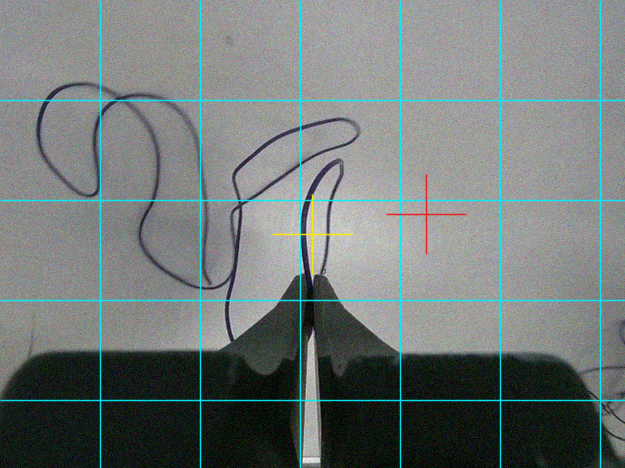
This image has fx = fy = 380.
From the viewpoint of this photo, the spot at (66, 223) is 23.3 centimetres away.
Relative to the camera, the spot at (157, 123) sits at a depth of 23.7 centimetres.
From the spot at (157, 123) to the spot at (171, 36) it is 5.5 centimetres.
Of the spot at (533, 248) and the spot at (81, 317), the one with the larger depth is the spot at (533, 248).
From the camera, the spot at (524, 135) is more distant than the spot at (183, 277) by 4.2 centimetres.
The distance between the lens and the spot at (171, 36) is 23.3 centimetres.
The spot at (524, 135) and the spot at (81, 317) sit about 35.0 centimetres from each other.
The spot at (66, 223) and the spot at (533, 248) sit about 34.6 centimetres from each other.
